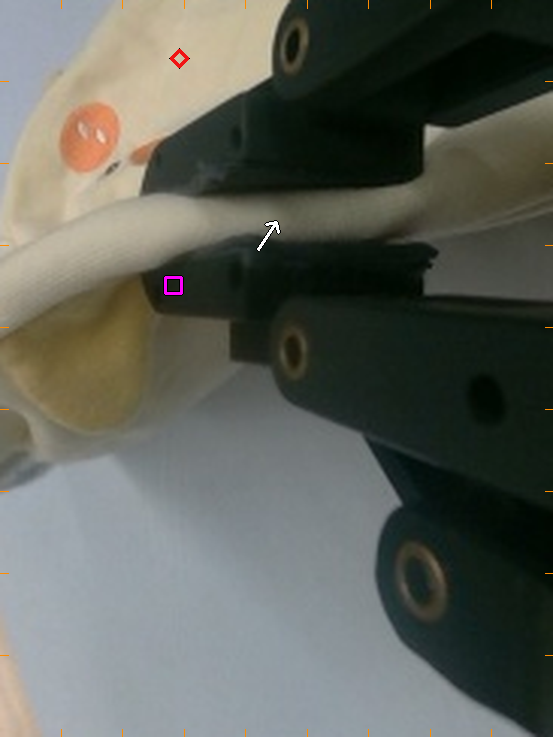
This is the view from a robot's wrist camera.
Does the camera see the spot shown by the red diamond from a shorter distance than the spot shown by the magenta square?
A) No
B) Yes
A) No

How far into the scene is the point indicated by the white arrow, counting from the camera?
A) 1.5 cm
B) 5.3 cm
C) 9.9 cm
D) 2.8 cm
C) 9.9 cm

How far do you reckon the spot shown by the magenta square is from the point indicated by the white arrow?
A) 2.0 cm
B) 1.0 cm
A) 2.0 cm

